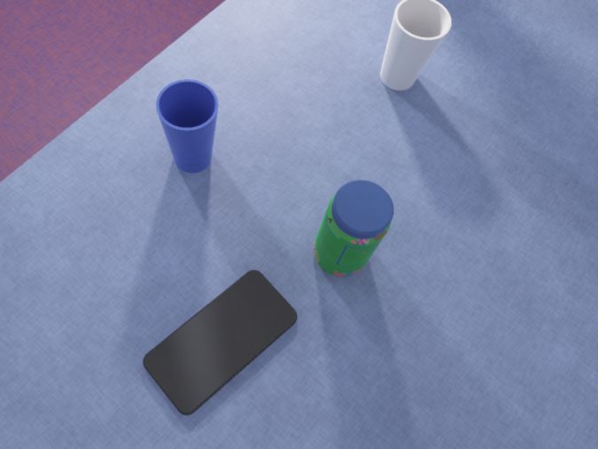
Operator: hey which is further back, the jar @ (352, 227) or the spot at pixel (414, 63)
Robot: spot at pixel (414, 63)
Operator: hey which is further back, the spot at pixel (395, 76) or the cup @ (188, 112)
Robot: spot at pixel (395, 76)
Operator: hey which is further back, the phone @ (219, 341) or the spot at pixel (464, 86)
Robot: spot at pixel (464, 86)
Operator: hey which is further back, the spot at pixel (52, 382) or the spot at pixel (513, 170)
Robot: spot at pixel (513, 170)
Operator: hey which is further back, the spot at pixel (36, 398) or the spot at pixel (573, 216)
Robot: spot at pixel (573, 216)
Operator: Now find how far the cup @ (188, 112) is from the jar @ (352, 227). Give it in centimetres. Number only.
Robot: 24.7
